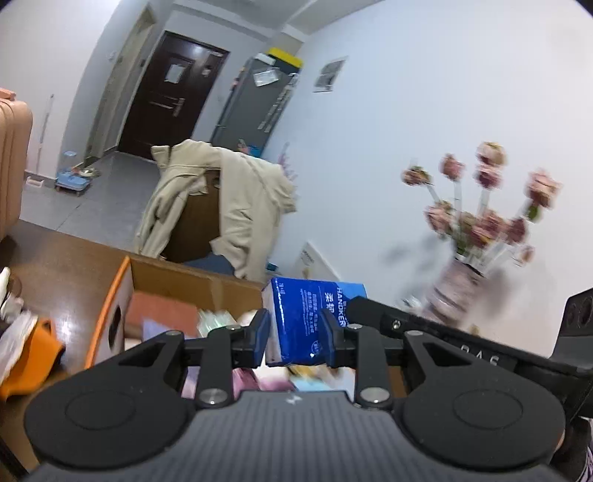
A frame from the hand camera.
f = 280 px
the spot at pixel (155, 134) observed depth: 3.73 metres
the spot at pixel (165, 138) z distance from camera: 3.83 metres
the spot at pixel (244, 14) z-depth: 2.96 metres
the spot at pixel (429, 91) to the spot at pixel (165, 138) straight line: 4.01 metres
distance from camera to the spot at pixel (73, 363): 0.22 metres
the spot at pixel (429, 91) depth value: 1.02 metres
